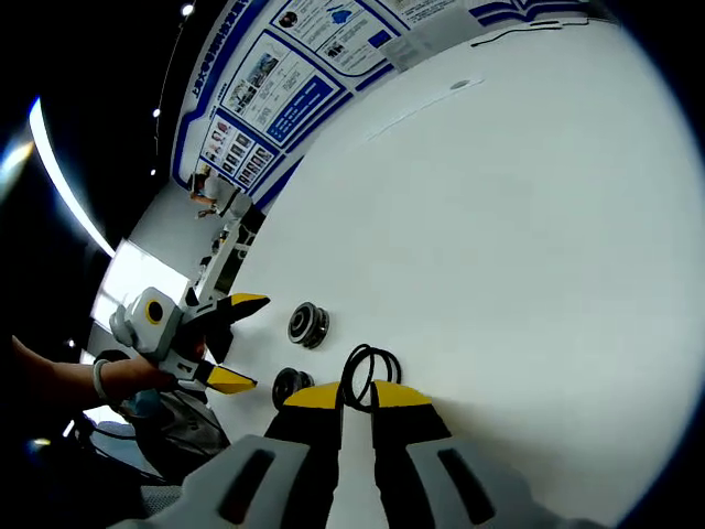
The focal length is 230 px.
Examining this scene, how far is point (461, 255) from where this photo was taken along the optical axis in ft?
0.489

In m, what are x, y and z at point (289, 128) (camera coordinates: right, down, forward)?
(-0.745, -1.589, 2.135)

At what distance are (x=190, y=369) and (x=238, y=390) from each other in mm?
66

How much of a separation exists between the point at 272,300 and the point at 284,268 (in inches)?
2.30

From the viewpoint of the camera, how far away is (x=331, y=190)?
40.6 centimetres

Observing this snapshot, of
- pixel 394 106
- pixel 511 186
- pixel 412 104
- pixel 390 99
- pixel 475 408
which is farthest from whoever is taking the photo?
pixel 390 99

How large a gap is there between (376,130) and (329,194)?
183 mm

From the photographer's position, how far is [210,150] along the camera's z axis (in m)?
2.473

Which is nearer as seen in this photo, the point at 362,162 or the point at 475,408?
the point at 475,408

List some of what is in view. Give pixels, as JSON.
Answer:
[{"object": "black rubber ring", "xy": [369, 374]}]

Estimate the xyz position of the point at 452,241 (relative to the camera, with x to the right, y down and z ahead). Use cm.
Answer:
(7.0, -2.3, 16.0)

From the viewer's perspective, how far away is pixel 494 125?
0.180 metres

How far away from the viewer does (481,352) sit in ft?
0.354

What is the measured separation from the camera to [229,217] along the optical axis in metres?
1.971

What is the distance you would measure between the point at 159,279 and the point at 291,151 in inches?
121.09

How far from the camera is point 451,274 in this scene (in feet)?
0.483

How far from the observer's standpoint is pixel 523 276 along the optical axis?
10.9 centimetres

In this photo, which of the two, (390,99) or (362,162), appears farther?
(390,99)
